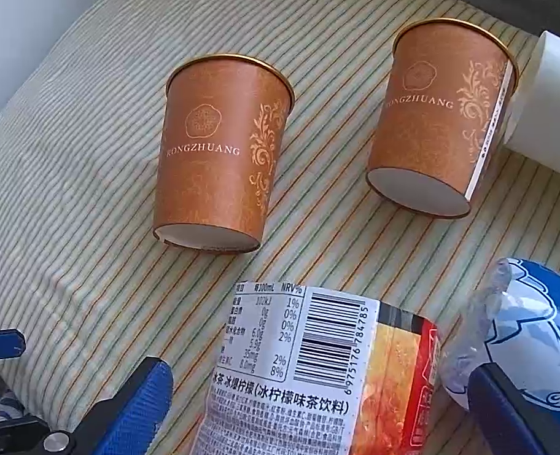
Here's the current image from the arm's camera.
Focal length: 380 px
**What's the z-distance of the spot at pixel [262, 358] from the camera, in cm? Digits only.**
10.1

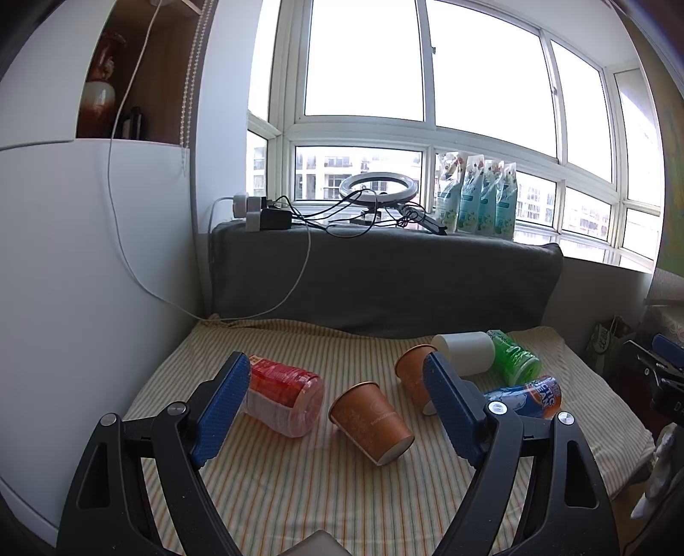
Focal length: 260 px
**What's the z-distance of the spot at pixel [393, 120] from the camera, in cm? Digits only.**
106.8

